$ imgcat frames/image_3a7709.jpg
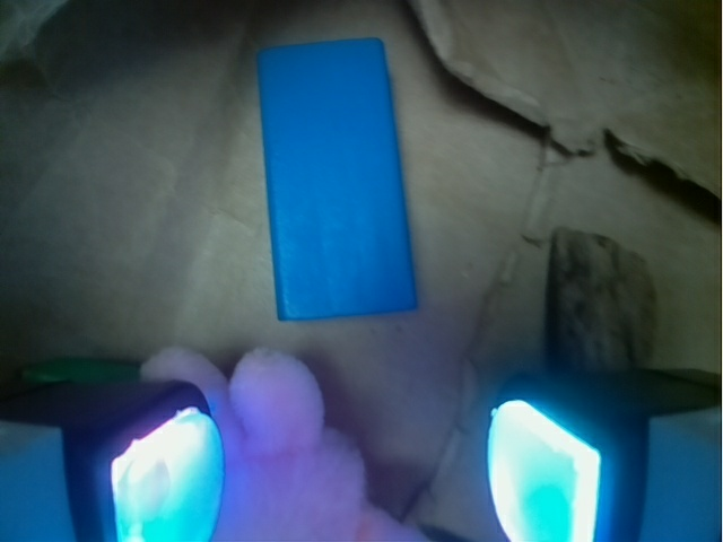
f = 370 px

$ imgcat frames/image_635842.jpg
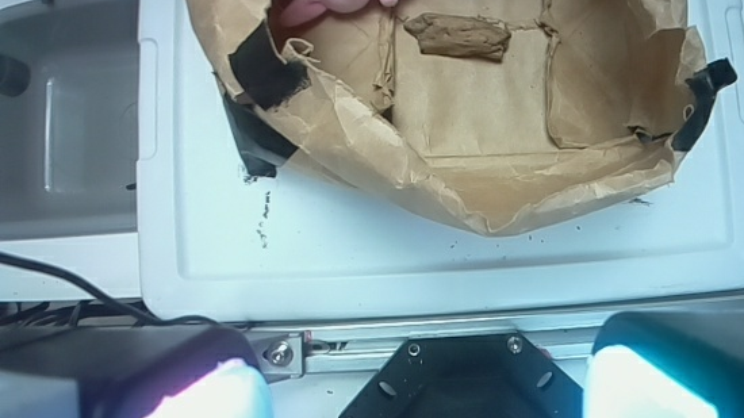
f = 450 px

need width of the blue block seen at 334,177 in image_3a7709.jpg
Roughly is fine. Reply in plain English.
Close to 1 inch.
